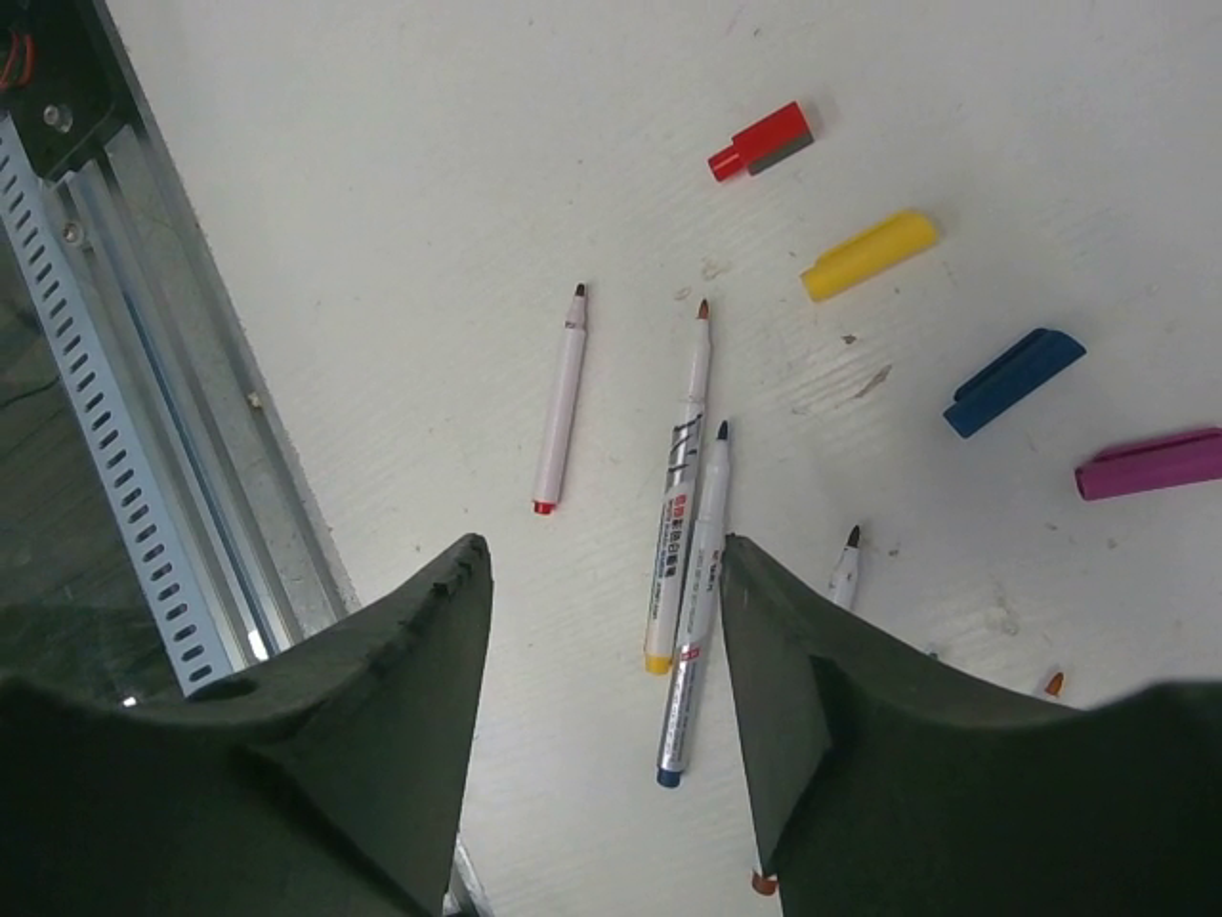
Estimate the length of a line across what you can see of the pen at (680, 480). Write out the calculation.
True span ≈ 13.7 cm
Opposite edges: (655, 673), (705, 300)
Apparent span = √((705 - 655)² + (673 - 300)²) = 376 px
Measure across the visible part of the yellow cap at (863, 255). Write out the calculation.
True span ≈ 4.1 cm
Opposite edges: (806, 284), (930, 222)
Apparent span = √((930 - 806)² + (284 - 222)²) = 139 px
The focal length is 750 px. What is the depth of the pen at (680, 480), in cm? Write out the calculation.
Distance = focal length × true span / apparent span = 750 × 13.7 / 376 = 27.3 cm
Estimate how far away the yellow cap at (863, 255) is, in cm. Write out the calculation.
Distance = focal length × true span / apparent span = 750 × 4.1 / 139 = 22.1 cm
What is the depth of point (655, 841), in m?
0.283
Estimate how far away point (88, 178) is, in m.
0.377
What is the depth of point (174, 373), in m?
0.365
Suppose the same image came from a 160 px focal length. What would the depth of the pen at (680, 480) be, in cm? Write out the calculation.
Distance = focal length × true span / apparent span = 160 × 13.7 / 376 = 5.8 cm
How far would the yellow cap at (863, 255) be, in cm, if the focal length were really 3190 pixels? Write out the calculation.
Distance = focal length × true span / apparent span = 3190 × 4.1 / 139 = 94.1 cm
